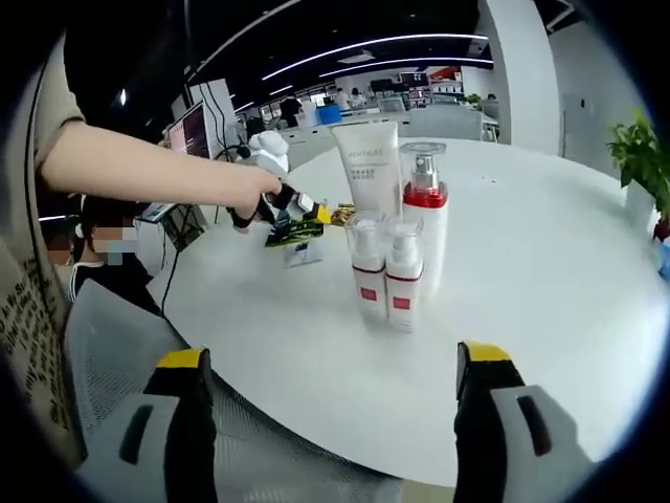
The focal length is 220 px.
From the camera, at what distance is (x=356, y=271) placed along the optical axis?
187mm

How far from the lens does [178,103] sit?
2.63m

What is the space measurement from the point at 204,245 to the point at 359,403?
1.627 feet

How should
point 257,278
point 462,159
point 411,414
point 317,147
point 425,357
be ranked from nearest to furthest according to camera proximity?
point 411,414
point 425,357
point 257,278
point 462,159
point 317,147

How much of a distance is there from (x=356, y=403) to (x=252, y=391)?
107mm

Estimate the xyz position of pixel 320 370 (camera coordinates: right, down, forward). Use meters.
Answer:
(-0.013, 0.118, 0.193)

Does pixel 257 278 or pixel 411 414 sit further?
pixel 257 278

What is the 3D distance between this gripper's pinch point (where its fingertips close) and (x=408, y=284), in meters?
0.07

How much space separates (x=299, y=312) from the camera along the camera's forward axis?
26.0cm

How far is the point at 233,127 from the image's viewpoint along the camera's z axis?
111.32 inches

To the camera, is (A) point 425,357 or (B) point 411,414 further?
(A) point 425,357

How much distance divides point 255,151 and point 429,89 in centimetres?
468.6

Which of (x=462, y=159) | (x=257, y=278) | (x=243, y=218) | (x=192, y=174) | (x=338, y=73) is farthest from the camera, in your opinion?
(x=338, y=73)

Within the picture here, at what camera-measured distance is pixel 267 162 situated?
0.29 metres

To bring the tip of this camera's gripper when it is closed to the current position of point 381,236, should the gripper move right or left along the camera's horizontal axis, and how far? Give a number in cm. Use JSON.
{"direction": "right", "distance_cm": 2.4}

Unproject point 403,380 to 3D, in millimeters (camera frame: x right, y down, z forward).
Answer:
(63, 117, 166)

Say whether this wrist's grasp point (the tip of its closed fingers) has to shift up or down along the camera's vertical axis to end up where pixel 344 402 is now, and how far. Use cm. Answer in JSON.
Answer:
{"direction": "down", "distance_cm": 8.0}

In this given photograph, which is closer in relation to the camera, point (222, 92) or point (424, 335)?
point (424, 335)

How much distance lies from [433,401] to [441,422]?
2.2 cm

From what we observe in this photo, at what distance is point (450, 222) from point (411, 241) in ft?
0.79

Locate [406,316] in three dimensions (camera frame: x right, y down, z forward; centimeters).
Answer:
(6.7, 6.2, 18.9)

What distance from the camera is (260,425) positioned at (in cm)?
15.8

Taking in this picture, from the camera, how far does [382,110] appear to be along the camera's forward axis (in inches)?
104.51

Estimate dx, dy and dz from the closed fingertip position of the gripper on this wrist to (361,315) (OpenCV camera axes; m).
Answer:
(0.020, 0.018, 0.110)

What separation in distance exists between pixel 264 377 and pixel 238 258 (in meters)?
0.26

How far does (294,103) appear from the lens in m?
3.14

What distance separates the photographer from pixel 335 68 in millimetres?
3574
